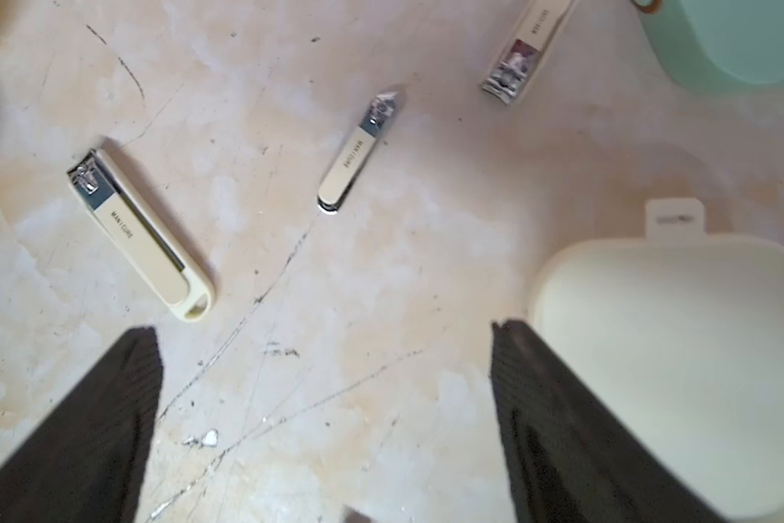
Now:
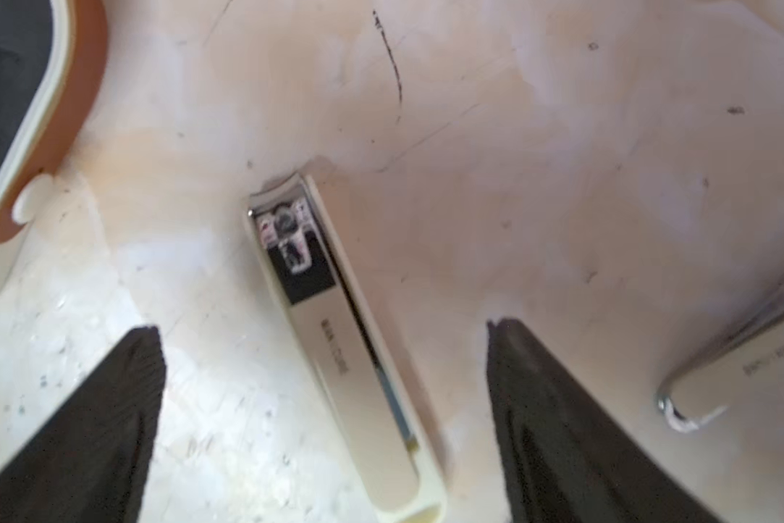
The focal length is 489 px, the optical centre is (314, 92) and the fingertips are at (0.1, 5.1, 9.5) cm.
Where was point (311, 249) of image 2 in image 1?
[97, 179]
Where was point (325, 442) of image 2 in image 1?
[143, 288]
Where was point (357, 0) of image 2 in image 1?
[109, 55]
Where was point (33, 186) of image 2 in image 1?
out of view
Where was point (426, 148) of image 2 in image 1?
[162, 115]
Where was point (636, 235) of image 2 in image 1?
[282, 120]
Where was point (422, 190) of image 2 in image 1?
[164, 136]
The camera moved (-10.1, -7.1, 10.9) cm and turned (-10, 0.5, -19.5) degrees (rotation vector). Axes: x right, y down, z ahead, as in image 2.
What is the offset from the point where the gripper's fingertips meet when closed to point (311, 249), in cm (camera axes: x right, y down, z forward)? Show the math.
Same point in image 1: (97, 179)
Lens distortion: small
Without the rotation = (97, 179) rotated by (10, -0.5, 19.5) degrees = (90, 17)
Shift in y = 17 - 249 = -232 px
Pixels from centre = 17 - 92 = -75 px
Depth = (focal length * move down - pixels from centre * move ahead) / shift = (489 * (-7.1) - (-75) * 10.9) / (-232) = (-3471.9 - (-817.5)) / (-232) = -2654.4 / (-232) = 11.4 cm
Right of the camera: about -0.1 cm
Down from the camera: about 3.4 cm
From the fingertips = (right, down, depth) - fingertips = (-0.1, 3.4, 11.4) - (0.1, 5.1, 9.5) = (-0.2, -1.7, 1.9) cm
Between the fingers? no
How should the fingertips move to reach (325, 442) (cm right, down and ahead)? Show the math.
Same point in image 1: (143, 288)
Lens distortion: small
Without the rotation = (143, 288) rotated by (10, -0.5, 19.5) degrees = (106, 132)
Shift in y = 132 - 442 = -310 px
Pixels from centre = 132 - 92 = 40 px
Depth = (focal length * move down - pixels from centre * move ahead) / shift = (489 * (-7.1) - 40 * 10.9) / (-310) = (-3471.9 - 436) / (-310) = -3907.9 / (-310) = 12.6 cm
Right of the camera: about 0.3 cm
Down from the camera: about 8.4 cm
From the fingertips = (right, down, depth) - fingertips = (0.3, 8.4, 12.6) - (0.1, 5.1, 9.5) = (0.2, 3.3, 3.1) cm
Between the fingers? no
